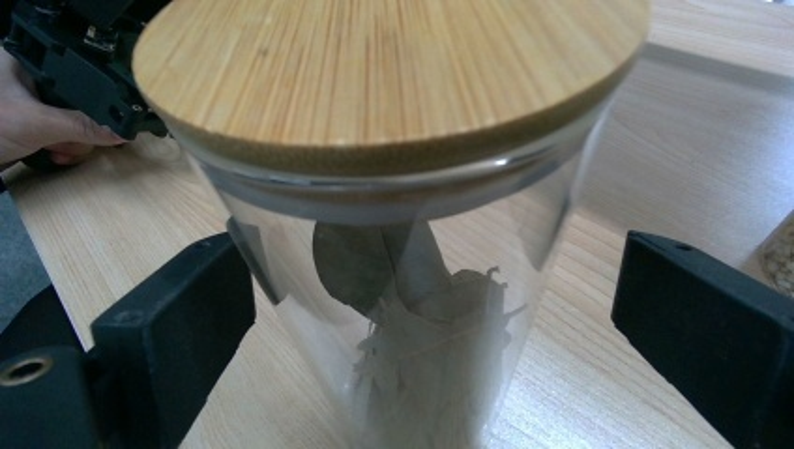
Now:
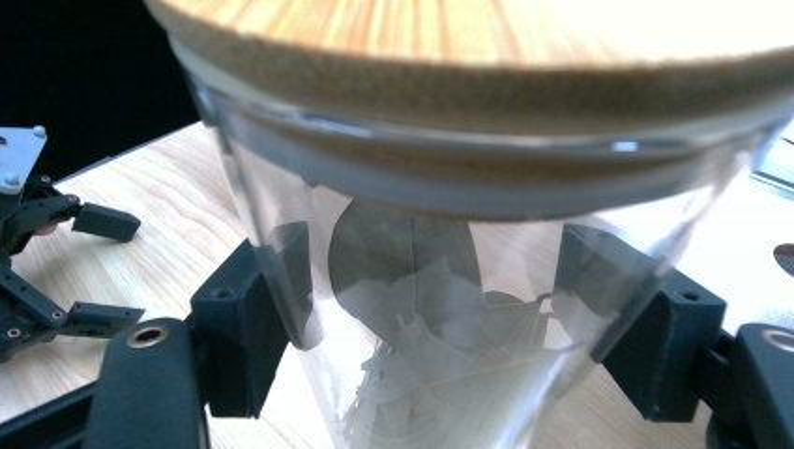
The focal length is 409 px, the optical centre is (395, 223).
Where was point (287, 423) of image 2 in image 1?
hidden
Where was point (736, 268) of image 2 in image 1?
out of view
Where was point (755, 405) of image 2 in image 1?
on the gripper
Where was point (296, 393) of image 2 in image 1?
hidden
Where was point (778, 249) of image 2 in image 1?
out of view
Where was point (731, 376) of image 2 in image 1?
on the gripper
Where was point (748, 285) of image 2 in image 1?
out of view
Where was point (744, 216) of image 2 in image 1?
out of view
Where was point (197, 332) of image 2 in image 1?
on the gripper
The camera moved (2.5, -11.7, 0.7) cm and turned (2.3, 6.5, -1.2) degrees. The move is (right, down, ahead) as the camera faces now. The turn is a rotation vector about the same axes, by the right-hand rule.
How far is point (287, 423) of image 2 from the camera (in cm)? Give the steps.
Match in image 1: hidden, so can't triangulate
Depth ≈ 23.7 cm
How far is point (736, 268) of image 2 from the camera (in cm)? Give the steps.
Match in image 1: out of view, so can't triangulate
Depth ≈ 32.5 cm
